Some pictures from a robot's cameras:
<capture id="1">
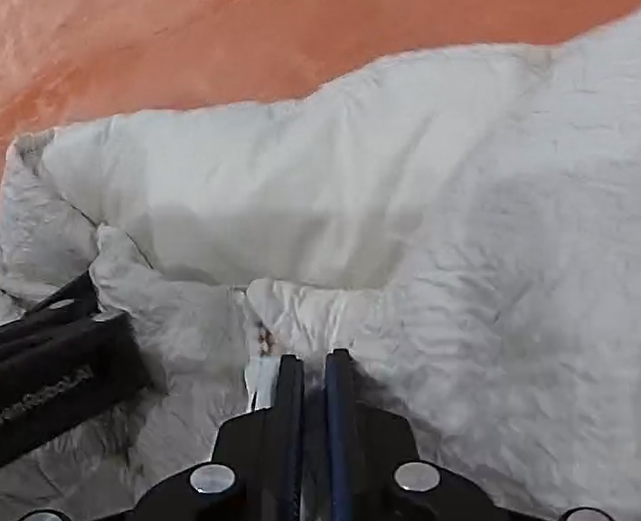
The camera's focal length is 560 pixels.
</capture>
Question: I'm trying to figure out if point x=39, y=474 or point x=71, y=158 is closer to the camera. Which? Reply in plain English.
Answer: I'd say point x=39, y=474.

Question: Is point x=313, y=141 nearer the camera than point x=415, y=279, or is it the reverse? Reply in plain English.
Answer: Point x=415, y=279 is closer.

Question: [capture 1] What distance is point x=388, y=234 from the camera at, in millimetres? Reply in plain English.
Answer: That's 132 millimetres.

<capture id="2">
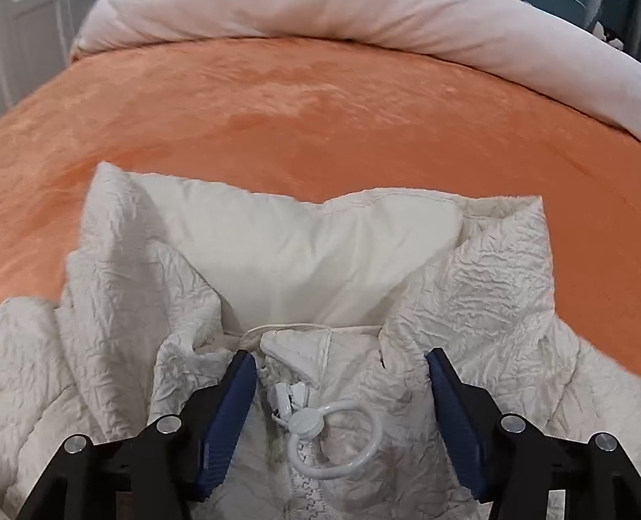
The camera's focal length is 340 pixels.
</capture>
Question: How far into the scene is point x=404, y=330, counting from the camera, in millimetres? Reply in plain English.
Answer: Looks like 112 millimetres.

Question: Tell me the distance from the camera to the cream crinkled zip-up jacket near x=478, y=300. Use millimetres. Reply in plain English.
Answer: About 112 millimetres.

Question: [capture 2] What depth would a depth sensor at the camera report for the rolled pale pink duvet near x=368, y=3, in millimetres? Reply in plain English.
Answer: Depth: 441 millimetres.

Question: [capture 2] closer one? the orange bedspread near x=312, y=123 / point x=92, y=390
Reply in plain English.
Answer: point x=92, y=390

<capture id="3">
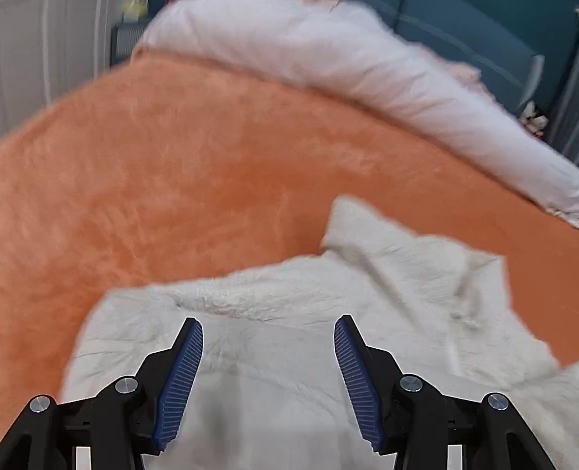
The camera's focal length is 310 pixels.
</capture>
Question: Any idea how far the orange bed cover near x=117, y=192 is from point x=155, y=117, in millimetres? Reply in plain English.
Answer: ~197 millimetres

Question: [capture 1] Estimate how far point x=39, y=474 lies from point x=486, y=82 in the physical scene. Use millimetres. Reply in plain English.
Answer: ~160 millimetres

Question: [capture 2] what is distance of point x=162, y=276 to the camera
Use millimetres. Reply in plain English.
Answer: That's 124 millimetres.

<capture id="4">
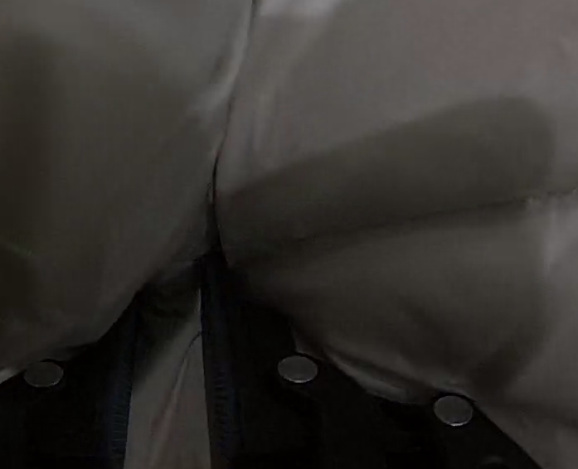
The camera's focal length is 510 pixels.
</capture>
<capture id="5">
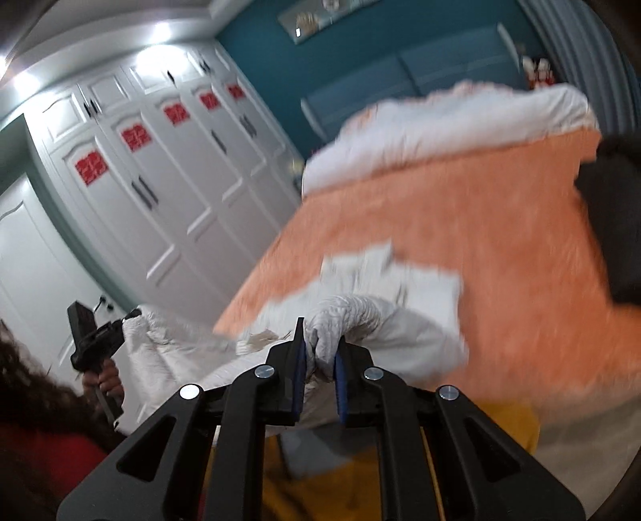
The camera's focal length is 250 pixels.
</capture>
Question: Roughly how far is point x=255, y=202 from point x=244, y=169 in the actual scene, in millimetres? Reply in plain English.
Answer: 304 millimetres

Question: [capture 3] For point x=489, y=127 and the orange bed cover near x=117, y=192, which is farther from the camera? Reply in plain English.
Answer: Point x=489, y=127 is further away.

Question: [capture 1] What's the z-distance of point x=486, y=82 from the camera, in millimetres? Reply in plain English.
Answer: Roughly 130 millimetres.

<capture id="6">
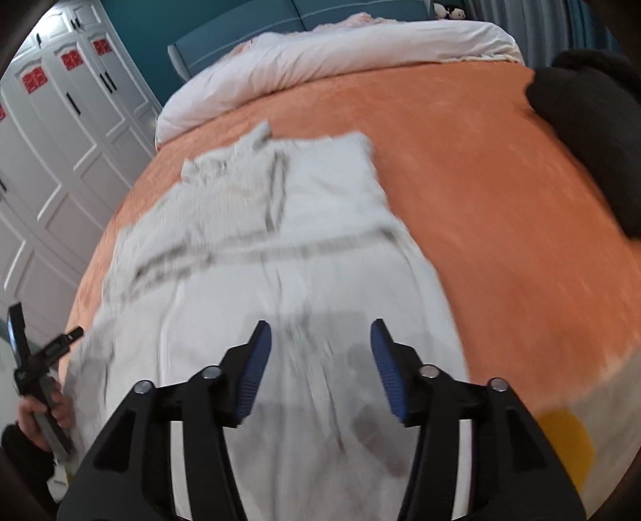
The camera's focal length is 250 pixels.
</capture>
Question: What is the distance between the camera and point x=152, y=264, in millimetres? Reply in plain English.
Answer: Estimated at 268 millimetres.

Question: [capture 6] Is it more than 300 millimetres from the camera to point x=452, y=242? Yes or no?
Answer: no

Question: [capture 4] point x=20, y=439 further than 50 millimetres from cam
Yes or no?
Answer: yes

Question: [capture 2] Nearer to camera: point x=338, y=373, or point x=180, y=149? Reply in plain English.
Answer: Looks like point x=338, y=373.

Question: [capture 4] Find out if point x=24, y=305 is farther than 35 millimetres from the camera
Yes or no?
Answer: yes

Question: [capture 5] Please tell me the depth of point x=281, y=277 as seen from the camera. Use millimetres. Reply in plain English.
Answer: I'd estimate 901 millimetres.

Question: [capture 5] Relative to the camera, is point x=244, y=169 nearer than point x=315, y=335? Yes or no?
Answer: no

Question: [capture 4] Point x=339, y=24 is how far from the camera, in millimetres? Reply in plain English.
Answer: Its depth is about 96 millimetres.

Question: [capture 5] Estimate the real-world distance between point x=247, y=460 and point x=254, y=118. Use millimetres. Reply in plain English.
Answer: The distance is about 2497 millimetres.

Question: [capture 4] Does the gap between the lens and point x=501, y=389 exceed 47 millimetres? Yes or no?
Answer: yes

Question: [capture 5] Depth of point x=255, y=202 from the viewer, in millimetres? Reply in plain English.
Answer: Close to 1925 millimetres.

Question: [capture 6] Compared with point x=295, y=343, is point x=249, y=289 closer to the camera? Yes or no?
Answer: no

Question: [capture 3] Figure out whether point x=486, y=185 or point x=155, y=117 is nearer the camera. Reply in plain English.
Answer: Point x=155, y=117 is closer to the camera.

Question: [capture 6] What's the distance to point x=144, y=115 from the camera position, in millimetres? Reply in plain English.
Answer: 1378 millimetres.

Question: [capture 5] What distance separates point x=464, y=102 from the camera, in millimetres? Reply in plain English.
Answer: I'd say 1007 millimetres.

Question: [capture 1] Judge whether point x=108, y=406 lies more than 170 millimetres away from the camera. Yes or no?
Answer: no

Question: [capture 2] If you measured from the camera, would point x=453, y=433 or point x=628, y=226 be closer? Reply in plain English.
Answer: It's point x=453, y=433.

